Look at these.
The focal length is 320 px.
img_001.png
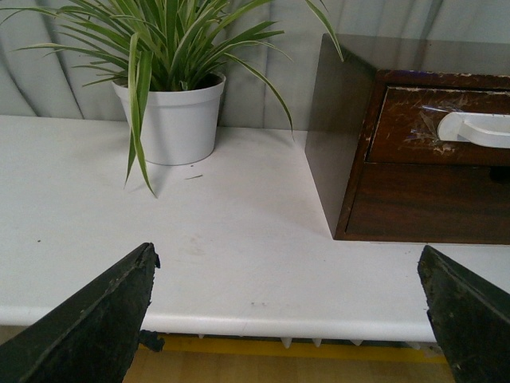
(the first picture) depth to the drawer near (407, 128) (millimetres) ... 312
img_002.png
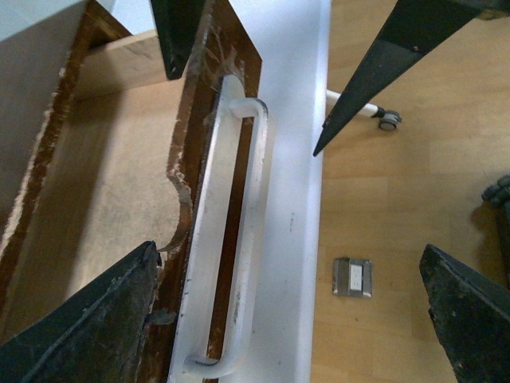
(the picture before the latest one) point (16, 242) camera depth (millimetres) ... 368
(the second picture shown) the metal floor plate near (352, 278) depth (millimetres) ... 982
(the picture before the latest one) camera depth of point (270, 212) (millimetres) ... 441
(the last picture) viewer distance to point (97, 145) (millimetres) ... 321
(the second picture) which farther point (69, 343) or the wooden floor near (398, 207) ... wooden floor near (398, 207)
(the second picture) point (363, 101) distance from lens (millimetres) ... 135
